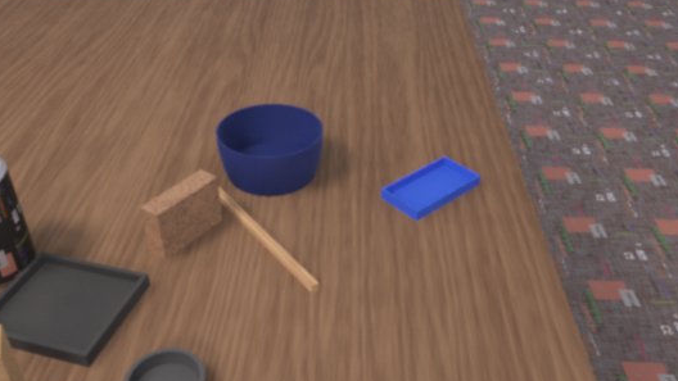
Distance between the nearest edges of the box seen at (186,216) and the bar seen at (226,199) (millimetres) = 14
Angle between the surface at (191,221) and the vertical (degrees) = 0
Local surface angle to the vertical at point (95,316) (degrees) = 90
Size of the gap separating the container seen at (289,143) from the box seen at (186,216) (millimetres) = 43
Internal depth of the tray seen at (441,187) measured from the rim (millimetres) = 11
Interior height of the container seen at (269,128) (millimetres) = 50
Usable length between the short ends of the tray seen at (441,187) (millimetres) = 101
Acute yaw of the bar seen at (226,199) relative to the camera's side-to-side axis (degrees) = 53
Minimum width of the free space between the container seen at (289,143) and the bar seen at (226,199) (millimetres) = 16
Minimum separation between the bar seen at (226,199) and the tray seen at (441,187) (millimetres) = 140
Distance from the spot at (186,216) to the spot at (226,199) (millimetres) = 75
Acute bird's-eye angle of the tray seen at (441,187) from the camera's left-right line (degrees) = 41
